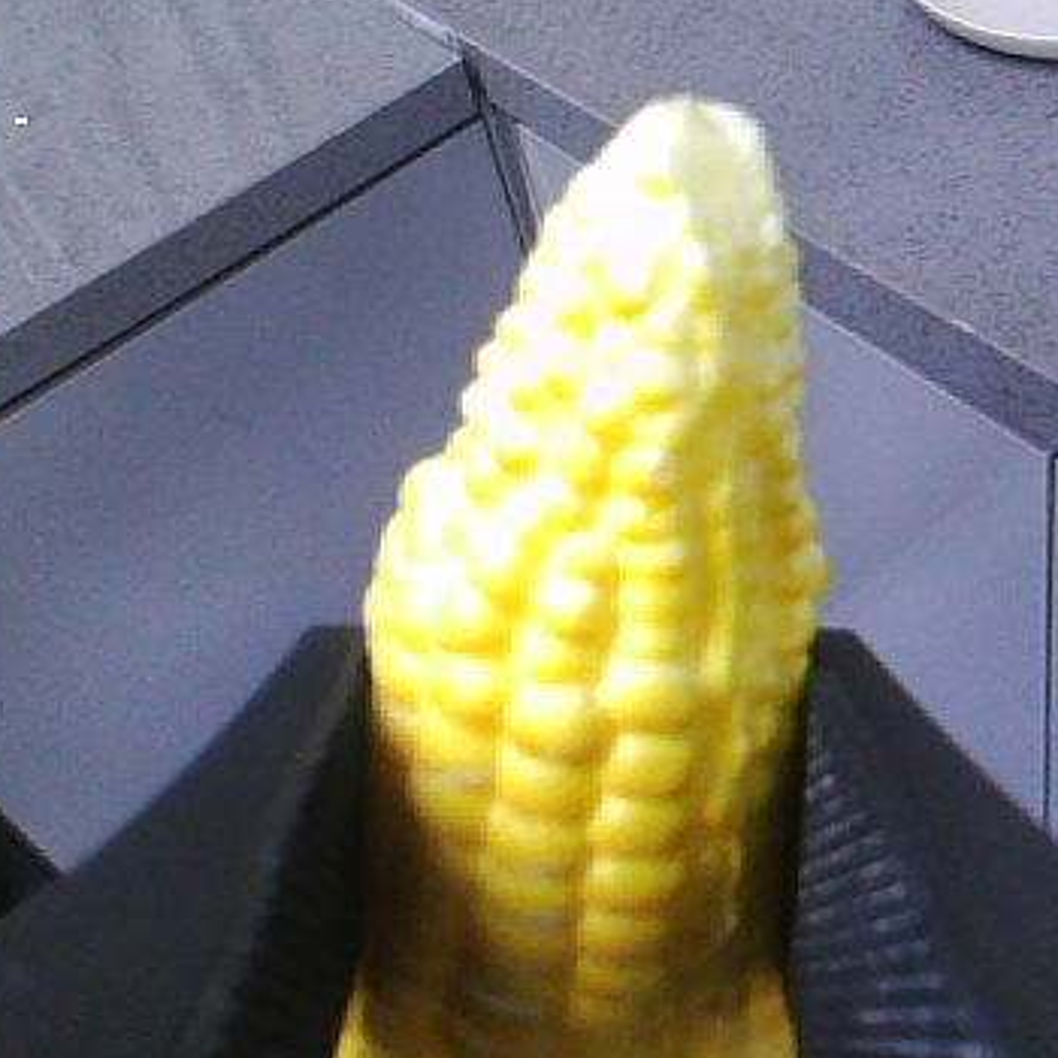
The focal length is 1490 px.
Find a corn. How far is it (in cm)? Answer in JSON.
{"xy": [621, 593], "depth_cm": 9.9}
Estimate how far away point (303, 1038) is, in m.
0.091
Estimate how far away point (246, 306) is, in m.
0.858
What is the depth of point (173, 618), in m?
0.967
